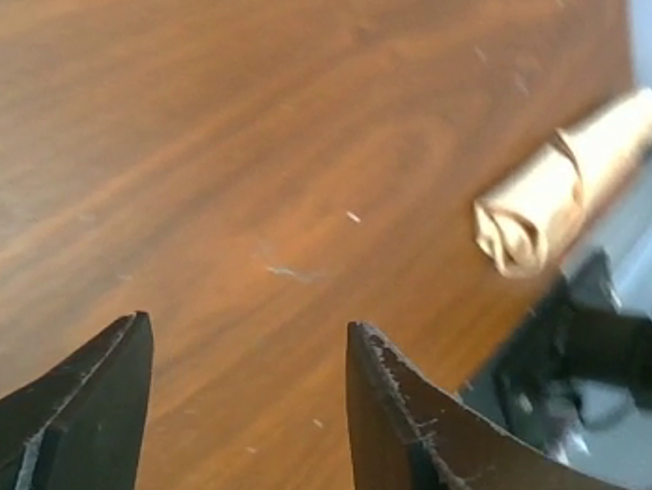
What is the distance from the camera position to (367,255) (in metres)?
0.410

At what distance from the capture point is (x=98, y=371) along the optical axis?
10.9 centimetres

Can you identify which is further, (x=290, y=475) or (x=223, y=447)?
(x=290, y=475)

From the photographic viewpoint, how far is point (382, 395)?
103mm

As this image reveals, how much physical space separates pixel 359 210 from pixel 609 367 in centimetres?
27.3

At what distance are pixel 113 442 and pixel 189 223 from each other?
8.03 inches

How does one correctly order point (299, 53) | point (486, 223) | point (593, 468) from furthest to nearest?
1. point (593, 468)
2. point (486, 223)
3. point (299, 53)

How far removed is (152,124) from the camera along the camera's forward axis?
290 mm

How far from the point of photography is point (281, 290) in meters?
0.359

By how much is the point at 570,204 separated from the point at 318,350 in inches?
9.57

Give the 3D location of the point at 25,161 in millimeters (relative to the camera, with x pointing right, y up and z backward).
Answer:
(-107, 29, -251)

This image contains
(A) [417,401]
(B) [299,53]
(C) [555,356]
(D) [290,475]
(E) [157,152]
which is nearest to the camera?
(A) [417,401]

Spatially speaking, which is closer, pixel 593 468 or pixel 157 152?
pixel 157 152

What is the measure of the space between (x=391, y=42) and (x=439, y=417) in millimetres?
340

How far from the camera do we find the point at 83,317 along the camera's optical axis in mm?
276

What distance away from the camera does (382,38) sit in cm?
40.0

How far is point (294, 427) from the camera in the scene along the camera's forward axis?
0.378 meters

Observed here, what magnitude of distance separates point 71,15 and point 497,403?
0.409m

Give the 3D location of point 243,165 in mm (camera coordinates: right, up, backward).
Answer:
(-38, 36, -331)

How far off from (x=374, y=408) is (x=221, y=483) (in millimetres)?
262

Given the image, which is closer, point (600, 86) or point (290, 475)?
point (290, 475)

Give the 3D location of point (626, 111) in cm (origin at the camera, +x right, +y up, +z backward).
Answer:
(26.0, 11.6, -63.9)

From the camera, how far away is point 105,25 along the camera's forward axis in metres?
0.269
